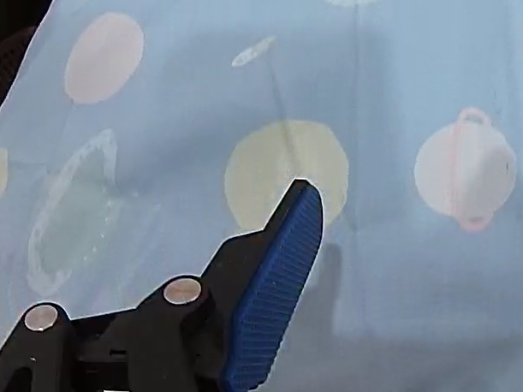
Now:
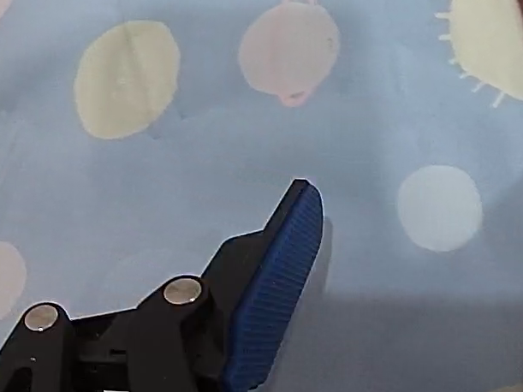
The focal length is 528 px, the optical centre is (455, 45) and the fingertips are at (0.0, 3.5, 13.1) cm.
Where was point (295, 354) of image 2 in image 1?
out of view
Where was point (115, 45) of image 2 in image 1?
[273, 143]
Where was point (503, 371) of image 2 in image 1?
out of view
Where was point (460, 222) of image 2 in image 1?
out of view
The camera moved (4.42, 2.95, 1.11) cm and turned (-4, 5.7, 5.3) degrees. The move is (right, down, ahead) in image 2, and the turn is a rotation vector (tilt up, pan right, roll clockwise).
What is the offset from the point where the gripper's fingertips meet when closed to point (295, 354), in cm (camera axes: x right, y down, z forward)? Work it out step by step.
Match in image 1: out of view, so can't triangulate
Depth by eye: about 11.7 cm
Right of the camera: about -4.2 cm
Down from the camera: about 8.1 cm
Offset = (right, down, depth) - fingertips = (-4.2, 8.1, 11.7) - (0.0, 3.5, 13.1) = (-4.2, 4.6, -1.4) cm
Would closing now pinch that exact spot? no
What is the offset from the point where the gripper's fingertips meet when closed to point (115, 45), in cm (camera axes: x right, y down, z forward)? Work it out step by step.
Match in image 1: (273, 143)
Lens distortion: too large to triangulate
Depth by eye: about 16.6 cm
Right of the camera: about -12.6 cm
Down from the camera: about 0.0 cm
Offset = (right, down, depth) - fingertips = (-12.6, 0.0, 16.6) - (0.0, 3.5, 13.1) = (-12.6, -3.5, 3.5) cm
Would closing now pinch that exact spot? no
